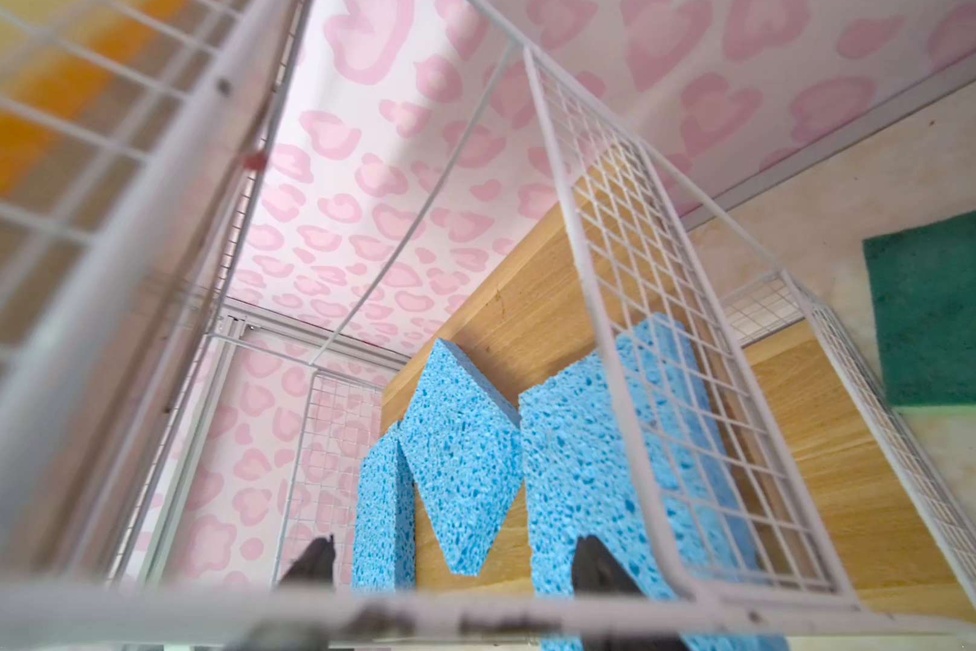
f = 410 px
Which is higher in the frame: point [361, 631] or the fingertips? The fingertips.
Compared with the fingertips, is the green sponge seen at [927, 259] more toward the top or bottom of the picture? Top.
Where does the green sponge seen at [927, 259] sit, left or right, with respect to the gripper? Right.
